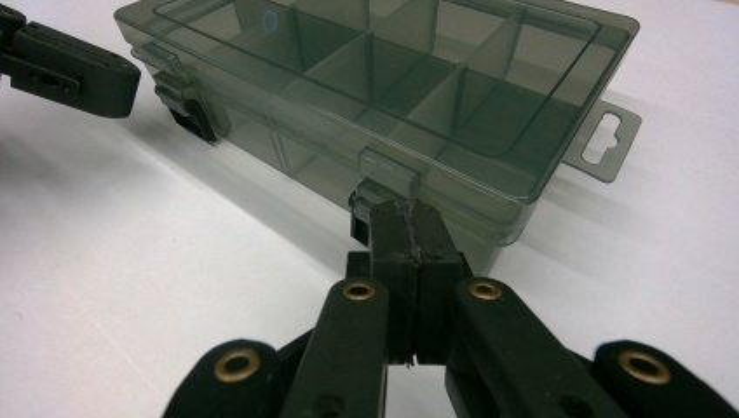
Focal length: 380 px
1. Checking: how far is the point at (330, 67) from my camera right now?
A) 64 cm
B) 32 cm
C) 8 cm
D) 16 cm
D
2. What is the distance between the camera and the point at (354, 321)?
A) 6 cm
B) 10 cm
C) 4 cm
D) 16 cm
A
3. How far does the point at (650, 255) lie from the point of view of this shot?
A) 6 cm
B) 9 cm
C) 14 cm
C
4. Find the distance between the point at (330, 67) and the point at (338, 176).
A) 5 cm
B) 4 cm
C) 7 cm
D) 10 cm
A
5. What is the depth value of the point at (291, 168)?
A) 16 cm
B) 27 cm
A
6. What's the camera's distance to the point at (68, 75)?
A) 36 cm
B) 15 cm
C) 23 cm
B
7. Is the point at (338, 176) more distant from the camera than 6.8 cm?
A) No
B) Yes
B
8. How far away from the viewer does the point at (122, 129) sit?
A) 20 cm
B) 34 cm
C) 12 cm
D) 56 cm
A
